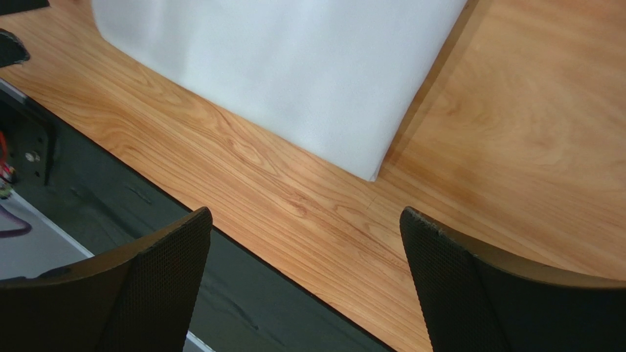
Input: The spot at (285, 288) vs the spot at (434, 121), which is nearer the lens?
Output: The spot at (434, 121)
Input: For this image, determine the depth of the spot at (603, 156).
Output: 15.6 centimetres
Input: The spot at (519, 319) — depth?
Output: 6.7 centimetres
Input: Taking 50 centimetres as the threshold, is the spot at (55, 159) beyond it from the camera? Reply YES or NO.
Output: NO
Input: Where along the depth axis is the spot at (597, 185), counting from the camera?
Output: 15.9 centimetres
Input: depth of the spot at (478, 84)
Output: 16.9 centimetres
Input: Distance between the spot at (478, 84) and the spot at (434, 121) please
Output: 2.9 centimetres
